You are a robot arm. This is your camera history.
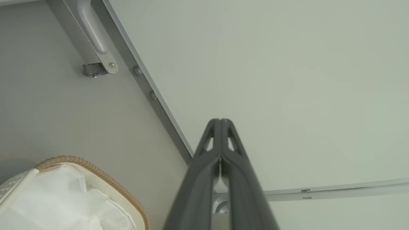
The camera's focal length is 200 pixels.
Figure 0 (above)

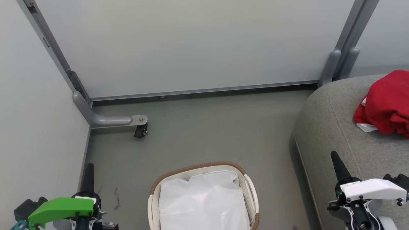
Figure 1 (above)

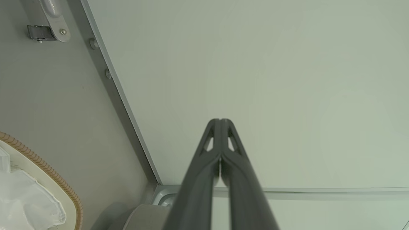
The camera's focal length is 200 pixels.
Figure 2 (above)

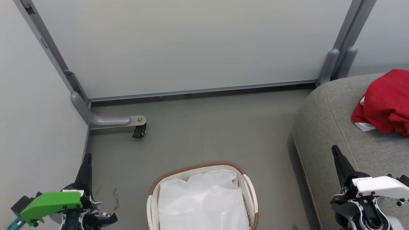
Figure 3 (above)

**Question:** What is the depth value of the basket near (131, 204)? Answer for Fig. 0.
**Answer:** 44.6 centimeters, roughly.

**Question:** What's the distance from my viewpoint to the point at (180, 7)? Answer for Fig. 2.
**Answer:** 51.8 centimeters, roughly.

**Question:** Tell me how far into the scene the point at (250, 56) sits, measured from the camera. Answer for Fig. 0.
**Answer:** Close to 56.7 centimeters.

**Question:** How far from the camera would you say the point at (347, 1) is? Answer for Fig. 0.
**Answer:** Approximately 43.4 centimeters.

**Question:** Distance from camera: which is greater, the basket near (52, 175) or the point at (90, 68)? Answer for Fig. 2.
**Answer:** The point at (90, 68), I'd say.

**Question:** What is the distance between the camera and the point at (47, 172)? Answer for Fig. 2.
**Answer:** 36.1 centimeters.

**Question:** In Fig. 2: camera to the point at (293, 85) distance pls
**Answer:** Its depth is about 57.3 centimeters.

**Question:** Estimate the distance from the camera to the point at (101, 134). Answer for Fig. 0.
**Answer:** Around 57.2 centimeters.

